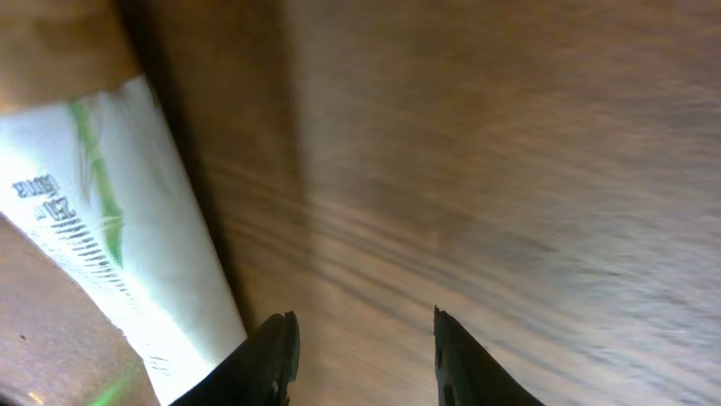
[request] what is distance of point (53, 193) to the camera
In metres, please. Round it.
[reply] approx. 0.09 metres
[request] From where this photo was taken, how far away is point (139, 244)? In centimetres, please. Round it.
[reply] approx. 11 centimetres
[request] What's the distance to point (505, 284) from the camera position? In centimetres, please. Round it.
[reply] approx. 10 centimetres
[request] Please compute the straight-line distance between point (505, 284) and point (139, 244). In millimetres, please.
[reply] approx. 108 millimetres
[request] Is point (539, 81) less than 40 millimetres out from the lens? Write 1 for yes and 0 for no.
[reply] 0
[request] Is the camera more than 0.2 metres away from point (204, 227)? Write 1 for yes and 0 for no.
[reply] 0
